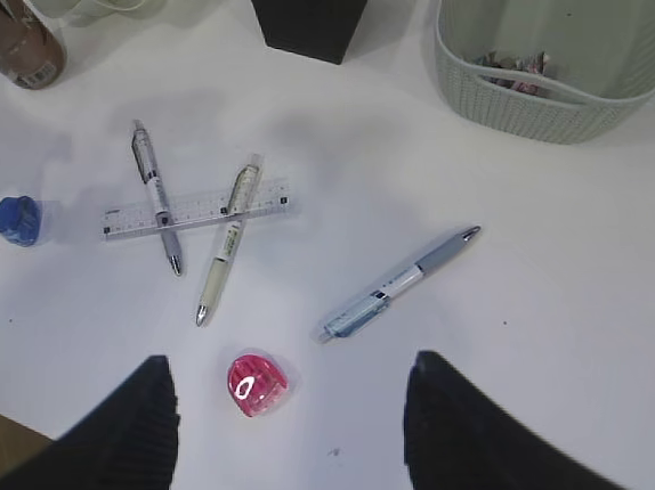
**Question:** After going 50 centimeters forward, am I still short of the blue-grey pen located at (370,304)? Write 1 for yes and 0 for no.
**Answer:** 0

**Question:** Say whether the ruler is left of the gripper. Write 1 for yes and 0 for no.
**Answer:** 1

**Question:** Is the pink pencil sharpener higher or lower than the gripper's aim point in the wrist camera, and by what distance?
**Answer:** 18.1 centimeters down

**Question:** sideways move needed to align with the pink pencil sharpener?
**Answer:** 1.6 centimeters to the left

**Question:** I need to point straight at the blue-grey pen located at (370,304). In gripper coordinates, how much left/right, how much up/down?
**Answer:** 6.6 centimeters to the right, 13.4 centimeters down

